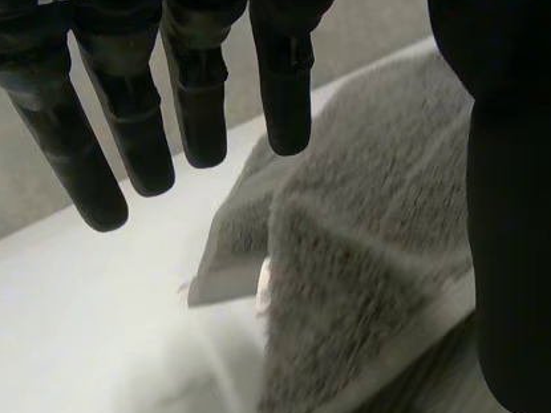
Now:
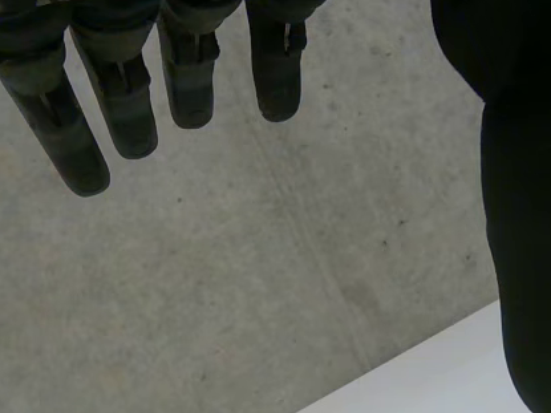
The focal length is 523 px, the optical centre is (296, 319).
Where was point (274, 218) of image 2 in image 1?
out of view
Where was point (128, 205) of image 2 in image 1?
out of view
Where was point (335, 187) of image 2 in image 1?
out of view
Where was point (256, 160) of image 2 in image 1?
out of view
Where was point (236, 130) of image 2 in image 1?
out of view
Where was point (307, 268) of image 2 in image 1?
out of view
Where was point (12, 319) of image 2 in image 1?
out of view
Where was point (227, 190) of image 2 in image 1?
out of view
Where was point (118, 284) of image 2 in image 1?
out of view
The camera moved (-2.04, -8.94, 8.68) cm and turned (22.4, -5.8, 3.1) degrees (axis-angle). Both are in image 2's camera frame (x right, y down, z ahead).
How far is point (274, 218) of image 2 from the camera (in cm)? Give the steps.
In image 1: out of view, so can't triangulate
Depth ≈ 69.5 cm
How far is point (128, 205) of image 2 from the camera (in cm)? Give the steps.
In image 1: out of view, so can't triangulate
Depth ≈ 64.6 cm
